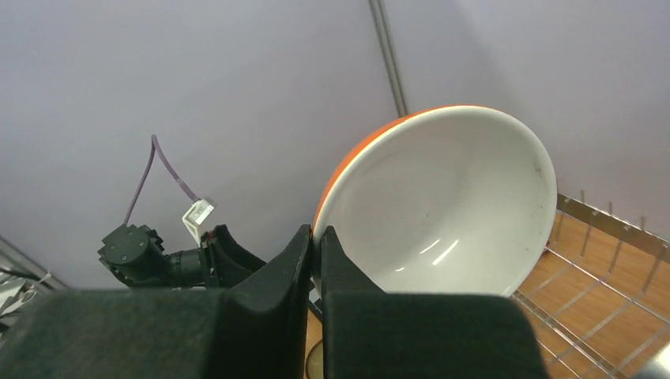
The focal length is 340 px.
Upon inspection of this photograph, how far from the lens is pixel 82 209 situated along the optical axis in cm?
73.9

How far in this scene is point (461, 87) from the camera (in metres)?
0.85

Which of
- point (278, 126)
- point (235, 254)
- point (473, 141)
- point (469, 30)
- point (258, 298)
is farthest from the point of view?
point (278, 126)

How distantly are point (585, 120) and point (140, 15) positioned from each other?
2.935 feet

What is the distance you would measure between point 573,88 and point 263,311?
76.5 centimetres

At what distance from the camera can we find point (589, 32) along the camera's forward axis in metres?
0.55

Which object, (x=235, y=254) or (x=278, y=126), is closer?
(x=235, y=254)

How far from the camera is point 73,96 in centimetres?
66.5

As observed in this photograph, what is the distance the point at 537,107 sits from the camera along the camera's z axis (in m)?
0.71

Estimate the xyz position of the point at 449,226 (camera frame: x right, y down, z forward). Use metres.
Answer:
(0.066, 0.022, 0.190)

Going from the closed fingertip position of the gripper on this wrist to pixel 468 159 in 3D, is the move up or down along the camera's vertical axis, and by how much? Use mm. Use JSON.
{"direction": "up", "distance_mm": 33}

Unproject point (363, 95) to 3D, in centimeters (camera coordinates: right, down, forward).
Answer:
(9.5, -27.2, 100.9)

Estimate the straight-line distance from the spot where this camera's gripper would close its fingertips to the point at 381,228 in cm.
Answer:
4.5

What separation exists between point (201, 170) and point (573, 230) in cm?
88.5

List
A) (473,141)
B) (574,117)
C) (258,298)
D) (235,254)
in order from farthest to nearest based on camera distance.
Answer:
(574,117) > (235,254) > (473,141) > (258,298)

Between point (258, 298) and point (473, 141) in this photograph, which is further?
point (473, 141)

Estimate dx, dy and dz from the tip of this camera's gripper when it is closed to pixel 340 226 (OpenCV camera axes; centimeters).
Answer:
(1.0, -0.1, 1.2)

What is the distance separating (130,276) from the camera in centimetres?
46.9

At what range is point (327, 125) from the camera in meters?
0.98

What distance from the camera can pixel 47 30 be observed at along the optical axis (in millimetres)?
615

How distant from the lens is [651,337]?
0.56 m

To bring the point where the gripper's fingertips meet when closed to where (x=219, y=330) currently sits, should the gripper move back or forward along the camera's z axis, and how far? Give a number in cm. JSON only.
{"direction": "back", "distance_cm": 11.2}

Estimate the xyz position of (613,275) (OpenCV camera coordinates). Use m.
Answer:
(0.553, 0.174, 0.660)

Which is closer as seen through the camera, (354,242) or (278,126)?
(354,242)

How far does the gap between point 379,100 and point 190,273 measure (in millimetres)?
751

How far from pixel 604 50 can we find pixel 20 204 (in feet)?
3.65

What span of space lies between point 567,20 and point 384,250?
0.62m
